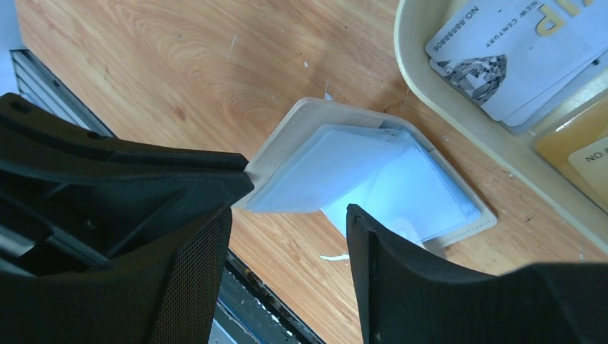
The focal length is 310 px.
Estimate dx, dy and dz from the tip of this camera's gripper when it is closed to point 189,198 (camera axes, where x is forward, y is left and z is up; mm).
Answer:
(14, 53, 4)

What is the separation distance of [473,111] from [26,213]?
0.689 ft

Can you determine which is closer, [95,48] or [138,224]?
[138,224]

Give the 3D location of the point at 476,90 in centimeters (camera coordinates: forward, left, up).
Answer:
(15.3, -8.8, 4.0)

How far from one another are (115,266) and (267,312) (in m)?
0.328

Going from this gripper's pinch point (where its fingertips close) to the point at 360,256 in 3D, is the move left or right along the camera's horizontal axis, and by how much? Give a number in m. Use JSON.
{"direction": "right", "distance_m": 0.028}

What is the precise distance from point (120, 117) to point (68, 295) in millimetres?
402

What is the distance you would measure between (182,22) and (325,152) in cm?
19.6

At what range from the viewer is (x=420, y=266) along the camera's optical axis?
7.3 cm

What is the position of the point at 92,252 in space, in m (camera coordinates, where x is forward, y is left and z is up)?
(0.146, 0.099, -0.039)

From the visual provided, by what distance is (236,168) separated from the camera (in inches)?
6.74

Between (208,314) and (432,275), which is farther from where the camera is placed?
(208,314)

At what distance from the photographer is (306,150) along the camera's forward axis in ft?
0.518

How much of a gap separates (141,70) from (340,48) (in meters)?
0.234

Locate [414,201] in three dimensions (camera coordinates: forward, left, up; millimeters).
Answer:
(197, -73, -20)

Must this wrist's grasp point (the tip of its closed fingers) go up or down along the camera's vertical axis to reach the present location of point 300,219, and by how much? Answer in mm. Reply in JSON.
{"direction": "down", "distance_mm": 25}

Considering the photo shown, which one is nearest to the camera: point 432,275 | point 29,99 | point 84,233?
point 432,275

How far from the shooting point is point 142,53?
31.3 cm

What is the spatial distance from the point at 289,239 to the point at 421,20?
0.213m

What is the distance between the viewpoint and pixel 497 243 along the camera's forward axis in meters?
0.188

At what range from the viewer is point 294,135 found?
0.148 m

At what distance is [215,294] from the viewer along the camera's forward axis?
0.391ft

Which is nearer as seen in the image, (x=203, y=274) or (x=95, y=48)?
(x=203, y=274)

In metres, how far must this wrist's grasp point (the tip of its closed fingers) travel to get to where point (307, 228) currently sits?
0.130

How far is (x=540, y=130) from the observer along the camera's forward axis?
0.149m

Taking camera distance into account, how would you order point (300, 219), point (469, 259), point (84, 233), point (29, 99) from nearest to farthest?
point (84, 233), point (469, 259), point (300, 219), point (29, 99)

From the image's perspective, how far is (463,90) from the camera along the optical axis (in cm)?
15.7
